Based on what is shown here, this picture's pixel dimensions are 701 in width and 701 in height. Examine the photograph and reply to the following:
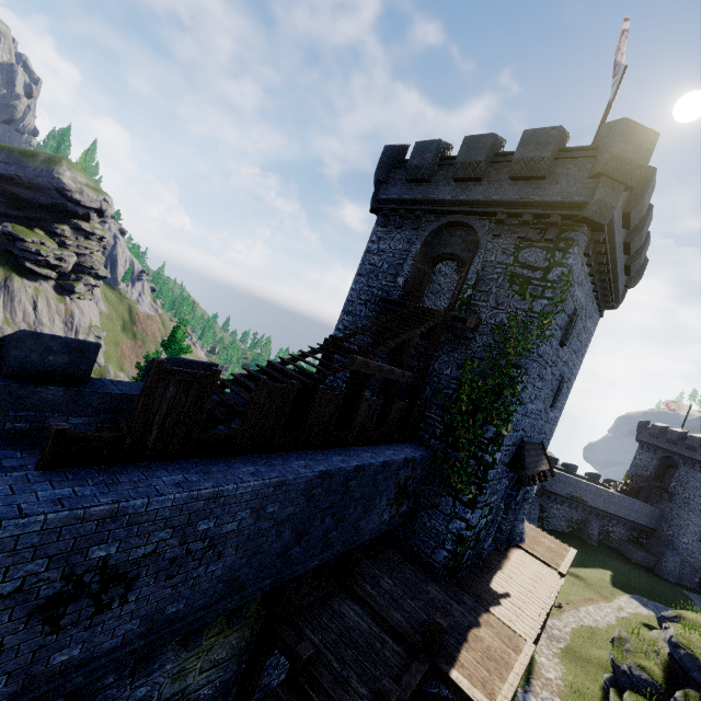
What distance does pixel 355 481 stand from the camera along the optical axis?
9406 millimetres

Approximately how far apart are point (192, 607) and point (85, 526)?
302cm

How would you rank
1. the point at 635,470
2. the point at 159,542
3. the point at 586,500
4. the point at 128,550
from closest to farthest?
the point at 128,550
the point at 159,542
the point at 586,500
the point at 635,470

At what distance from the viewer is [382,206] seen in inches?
709

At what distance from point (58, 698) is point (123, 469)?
306cm

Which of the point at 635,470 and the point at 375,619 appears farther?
the point at 635,470

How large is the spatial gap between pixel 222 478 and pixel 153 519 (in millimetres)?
1254

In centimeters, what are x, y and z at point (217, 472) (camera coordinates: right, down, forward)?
(-235, 215, 618)

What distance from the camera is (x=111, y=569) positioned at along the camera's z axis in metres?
4.71

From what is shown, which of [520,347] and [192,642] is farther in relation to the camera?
[520,347]

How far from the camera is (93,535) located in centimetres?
438

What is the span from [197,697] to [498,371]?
1251 centimetres

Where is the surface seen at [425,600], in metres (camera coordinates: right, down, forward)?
(2.42, 8.07, 11.30)

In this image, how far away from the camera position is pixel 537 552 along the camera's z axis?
18453 mm

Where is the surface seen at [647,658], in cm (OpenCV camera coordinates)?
(1445, 1498, 1703)

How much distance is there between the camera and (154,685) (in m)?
6.73

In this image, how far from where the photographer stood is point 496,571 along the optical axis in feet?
49.8

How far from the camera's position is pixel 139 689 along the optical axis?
6.46 m

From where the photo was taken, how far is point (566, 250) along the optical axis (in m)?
12.6

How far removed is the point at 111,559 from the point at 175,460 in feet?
5.42

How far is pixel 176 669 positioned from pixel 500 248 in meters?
15.9

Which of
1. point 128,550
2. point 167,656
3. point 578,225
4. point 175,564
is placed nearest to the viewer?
point 128,550
